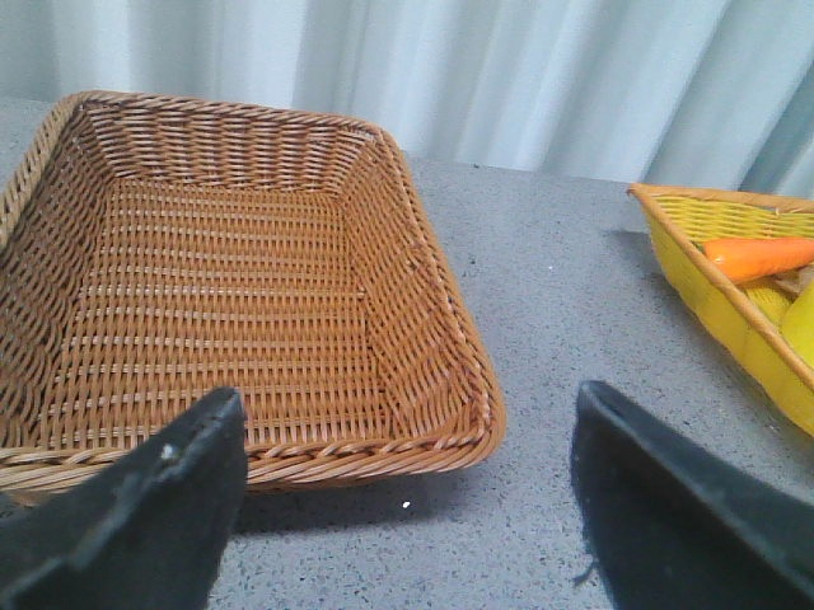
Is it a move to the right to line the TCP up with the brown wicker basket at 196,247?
No.
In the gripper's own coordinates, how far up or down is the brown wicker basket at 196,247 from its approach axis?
5.3 centimeters down.
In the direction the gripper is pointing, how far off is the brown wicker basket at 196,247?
30.1 centimeters.
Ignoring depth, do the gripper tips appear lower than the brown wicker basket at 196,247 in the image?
Yes.
